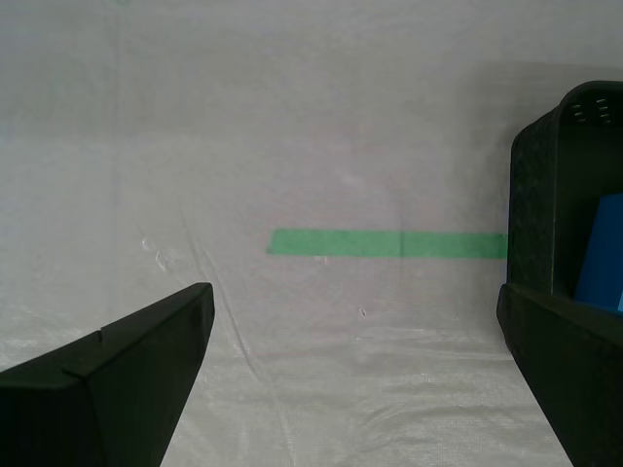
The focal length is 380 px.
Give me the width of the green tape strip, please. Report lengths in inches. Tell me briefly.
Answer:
Something like 0.7 inches.
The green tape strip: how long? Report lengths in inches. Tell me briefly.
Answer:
I'd put the green tape strip at 6.8 inches.
